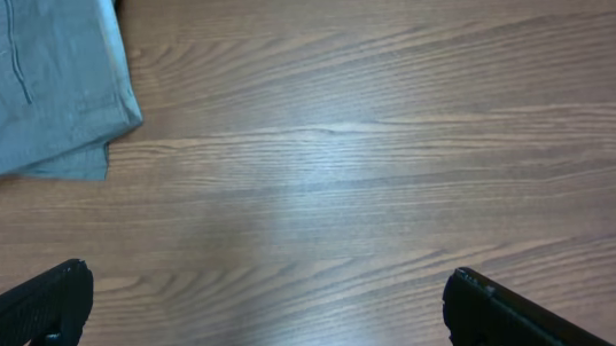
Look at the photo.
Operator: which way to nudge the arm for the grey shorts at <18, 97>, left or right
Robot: left
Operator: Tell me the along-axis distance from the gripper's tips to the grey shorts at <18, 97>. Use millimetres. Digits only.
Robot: 313
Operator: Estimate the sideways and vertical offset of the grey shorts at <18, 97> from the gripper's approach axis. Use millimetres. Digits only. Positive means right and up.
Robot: -273, -53
